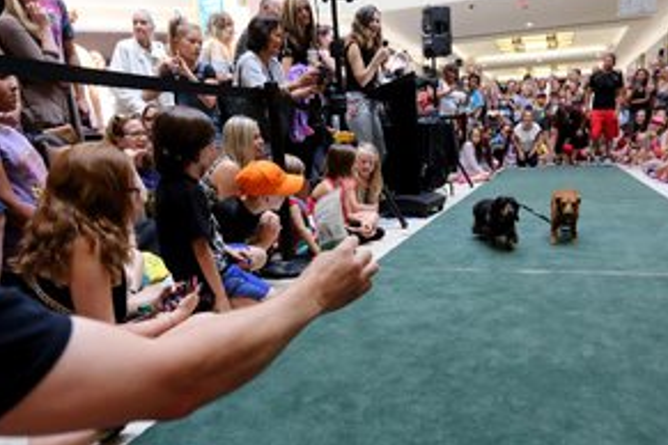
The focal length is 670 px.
Quick one: depth of the spot at pixel <290, 228>? Reply in plain English.

The depth of the spot at pixel <290, 228> is 3.67 m.

Length of the straight line joining the tripod near <343, 108> and the black t-shirt near <182, 225>? Reply in plain English.

The direct distance between the tripod near <343, 108> and the black t-shirt near <182, 225> works out to 2.07 m.

Hey, which is nearer the camera, the child sitting on floor near <347, 193> or the black t-shirt near <182, 225>? Reply in plain English.

Of the child sitting on floor near <347, 193> and the black t-shirt near <182, 225>, the one in front from the camera's view is the black t-shirt.

Estimate the distance that separates the child sitting on floor near <347, 193> and the spot at pixel <290, 228>. Reply in plain English.

A string stretched from the child sitting on floor near <347, 193> to the spot at pixel <290, 228> would measure 0.61 m.

camera distance: the tripod near <343, 108> less than the spot at pixel <109, 407>? Answer yes or no.

no

What's the distance from my viewpoint to the spot at pixel <180, 168>? Reply in plain English.

The spot at pixel <180, 168> sits 2.63 m from the camera.

